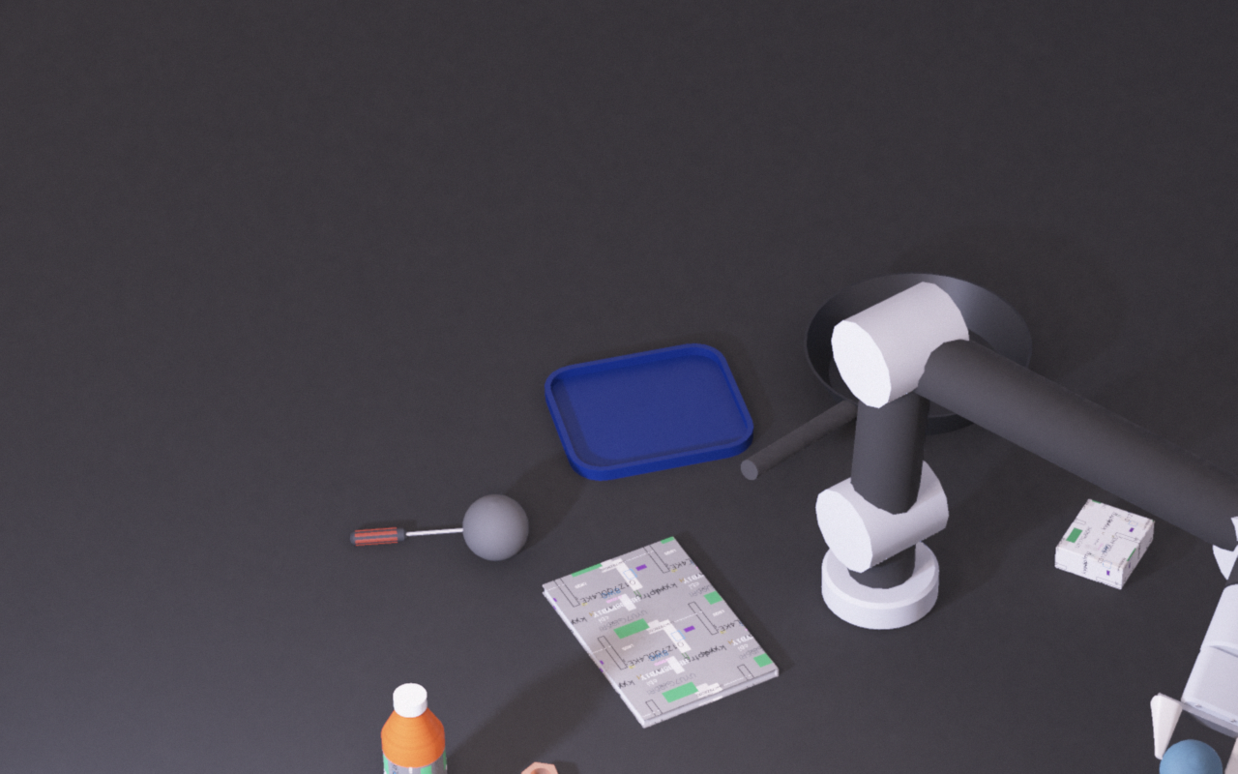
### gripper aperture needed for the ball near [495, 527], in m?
~0.07 metres

